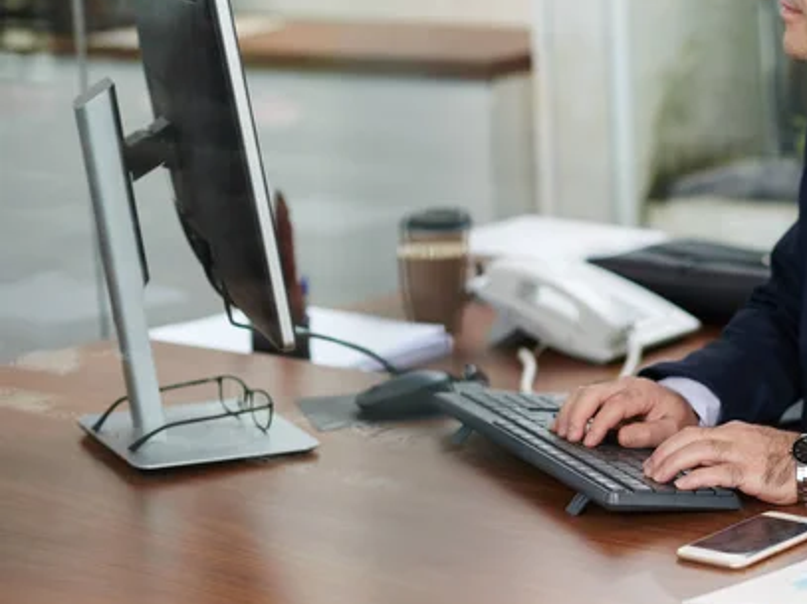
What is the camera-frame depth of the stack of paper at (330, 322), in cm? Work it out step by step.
Opposite edges: (182, 322), (438, 359)
True span parallel to the image plane ≈ 33.6 cm
Span in the image = √((438 - 182)² + (359 - 322)²) = 259 px
Focal length ≈ 3080 px
Distance from the camera = focal length · true span / span in the image = 3080 · 33.6 / 259 = 399.6 cm
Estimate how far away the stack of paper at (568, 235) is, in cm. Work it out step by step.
Opposite edges: (469, 237), (666, 237)
True span parallel to the image plane ≈ 28.8 cm
Span in the image = 666 - 469 = 197 px
Distance from the camera = focal length · true span / span in the image = 3080 · 28.8 / 197 = 450.3 cm
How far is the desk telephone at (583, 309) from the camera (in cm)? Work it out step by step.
Opposite edges: (488, 264), (676, 340)
True span parallel to the image plane ≈ 26.4 cm
Span in the image = √((676 - 488)² + (340 - 264)²) = 203 px
Distance from the camera = focal length · true span / span in the image = 3080 · 26.4 / 203 = 400.6 cm
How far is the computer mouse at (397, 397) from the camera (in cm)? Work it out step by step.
Opposite edges: (354, 402), (451, 385)
True span parallel to the image plane ≈ 11.4 cm
Span in the image = √((451 - 354)² + (402 - 385)²) = 98 px
Distance from the camera = focal length · true span / span in the image = 3080 · 11.4 / 98 = 358.3 cm
